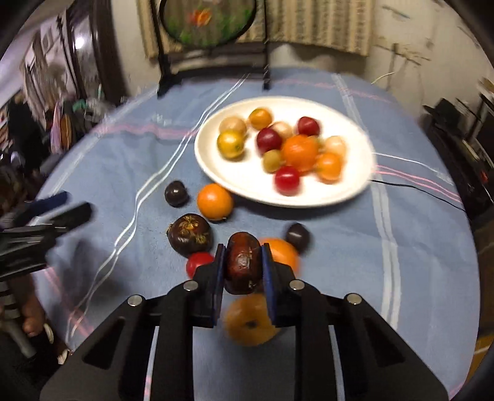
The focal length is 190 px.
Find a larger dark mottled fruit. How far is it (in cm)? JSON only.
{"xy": [190, 234], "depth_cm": 17.1}
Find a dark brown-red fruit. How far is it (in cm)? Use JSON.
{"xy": [242, 262], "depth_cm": 10.2}
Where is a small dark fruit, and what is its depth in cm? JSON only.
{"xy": [176, 193], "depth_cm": 21.2}
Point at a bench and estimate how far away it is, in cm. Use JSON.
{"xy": [355, 262], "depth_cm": 15.8}
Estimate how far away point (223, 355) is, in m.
0.119
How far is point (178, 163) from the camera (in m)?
0.272
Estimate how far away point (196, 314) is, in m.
0.064
